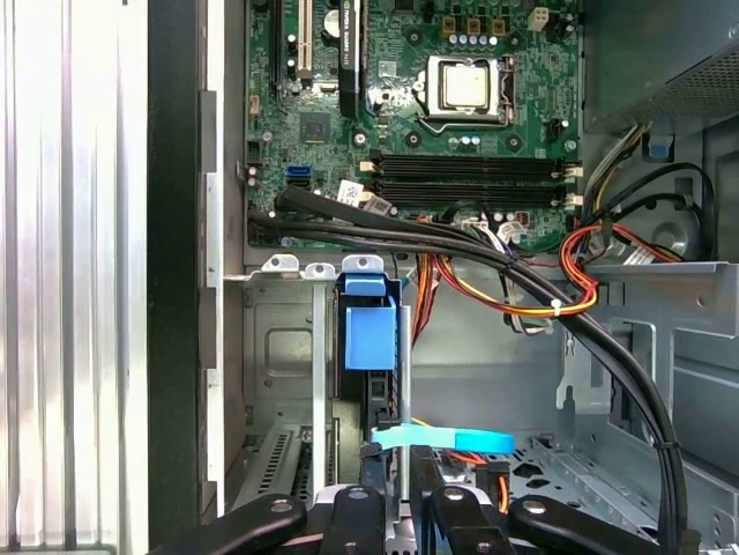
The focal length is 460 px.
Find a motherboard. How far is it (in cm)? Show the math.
Location: (398, 109)
Opposite edges: (247, 124), (577, 124)
Apparent size = 577 - 247 = 330 px
Real size: about 24.6 cm
Distance from the camera = focal length * real size / apparent size = 460 * 24.6 / 330 = 34.3 cm
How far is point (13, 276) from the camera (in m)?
0.333
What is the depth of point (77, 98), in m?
0.335
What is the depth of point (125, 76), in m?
0.338
